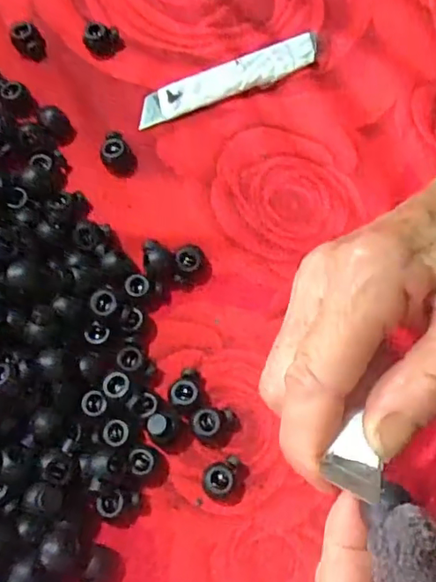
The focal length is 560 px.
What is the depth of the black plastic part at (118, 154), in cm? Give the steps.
Edges: (118, 132), (118, 176)
Physical size ≈ 2.2 cm
Apparent size = 176 − 132 = 44 px
Depth = focal length × physical size ÷ apparent size = 560 × 2.2 ÷ 44 = 28.0 cm
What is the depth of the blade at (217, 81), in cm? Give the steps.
Edges: (141, 115), (317, 47)
Physical size ≈ 10.1 cm
Apparent size = √((317 − 141)² + (115 − 47)²) = 189 px
Depth = focal length × physical size ÷ apparent size = 560 × 10.1 ÷ 189 = 29.9 cm
